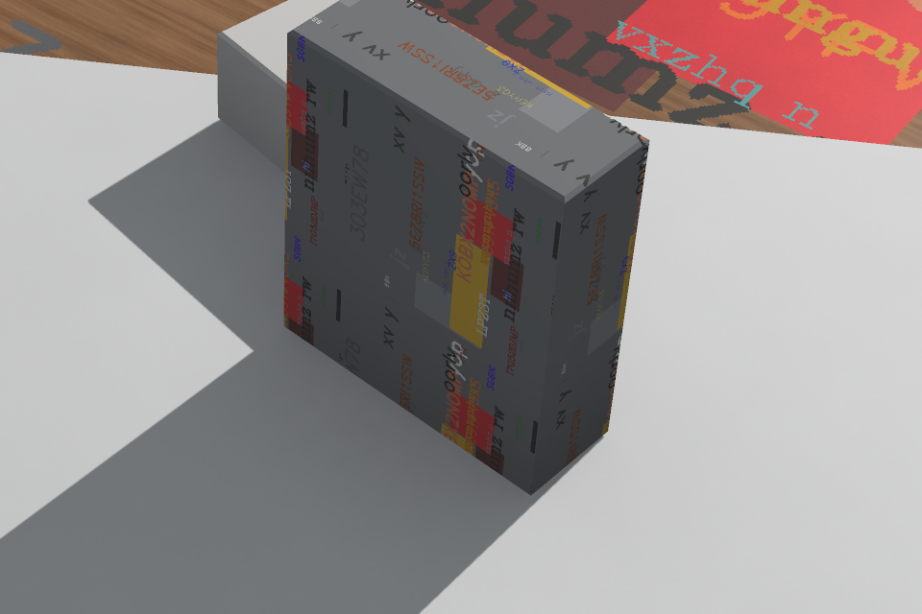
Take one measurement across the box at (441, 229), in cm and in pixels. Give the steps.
Real span ≈ 8.0 cm
Opposite edges: (286, 138), (620, 335)
Span in pixels = √((620 − 286)² + (335 − 138)²) = 388 px
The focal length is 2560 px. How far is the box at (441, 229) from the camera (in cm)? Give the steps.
Distance from the camera = focal length × real span / span in pixels = 2560 × 8.0 / 388 = 52.8 cm
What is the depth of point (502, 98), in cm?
49.7
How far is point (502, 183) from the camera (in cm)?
48.7
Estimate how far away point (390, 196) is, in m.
0.514
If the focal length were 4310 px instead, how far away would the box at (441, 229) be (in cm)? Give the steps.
Distance from the camera = focal length × real span / span in pixels = 4310 × 8.0 / 388 = 88.9 cm
